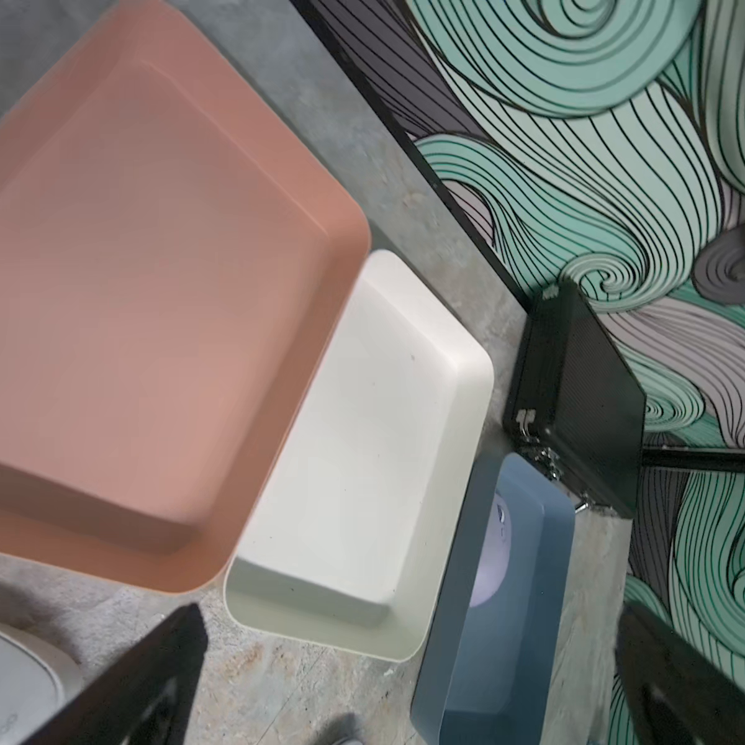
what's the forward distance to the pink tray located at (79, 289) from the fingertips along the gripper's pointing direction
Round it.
17 cm

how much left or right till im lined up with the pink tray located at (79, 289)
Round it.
18 cm to the left

